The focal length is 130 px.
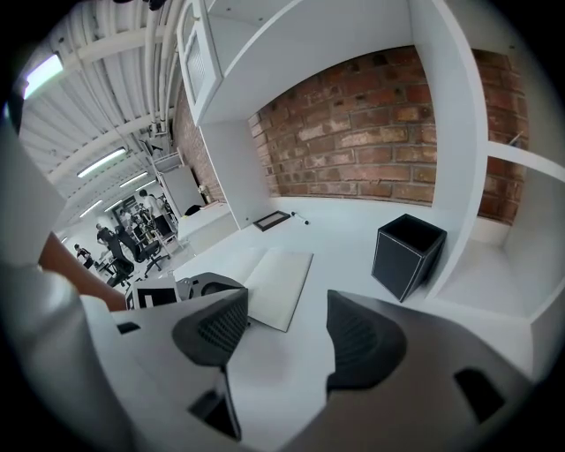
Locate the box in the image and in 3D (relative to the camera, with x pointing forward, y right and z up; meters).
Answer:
[405, 255], at (0.153, 0.173, -0.042)

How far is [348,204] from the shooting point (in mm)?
436

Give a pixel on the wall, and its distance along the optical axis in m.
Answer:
(354, 114), 0.326 m

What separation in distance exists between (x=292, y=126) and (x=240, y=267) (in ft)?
1.950

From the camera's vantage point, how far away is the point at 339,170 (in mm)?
473

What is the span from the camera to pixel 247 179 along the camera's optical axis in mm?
628

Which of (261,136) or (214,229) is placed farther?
(214,229)

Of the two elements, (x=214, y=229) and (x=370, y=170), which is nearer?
(x=370, y=170)

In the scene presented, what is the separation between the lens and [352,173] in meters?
0.442

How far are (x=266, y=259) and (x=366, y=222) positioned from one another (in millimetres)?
350

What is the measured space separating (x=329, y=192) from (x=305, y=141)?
23.6 centimetres

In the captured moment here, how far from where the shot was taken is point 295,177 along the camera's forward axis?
64.5 cm

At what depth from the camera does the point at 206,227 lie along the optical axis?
103.2cm

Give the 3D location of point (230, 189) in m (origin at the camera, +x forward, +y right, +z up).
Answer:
(0.580, -0.253, 0.171)

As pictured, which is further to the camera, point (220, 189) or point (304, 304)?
point (220, 189)

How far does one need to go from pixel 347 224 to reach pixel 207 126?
2.257 ft

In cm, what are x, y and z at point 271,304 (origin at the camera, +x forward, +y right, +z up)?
(25.5, -3.0, -16.2)

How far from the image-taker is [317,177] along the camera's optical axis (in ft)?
1.832

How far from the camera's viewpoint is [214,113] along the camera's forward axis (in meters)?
0.382
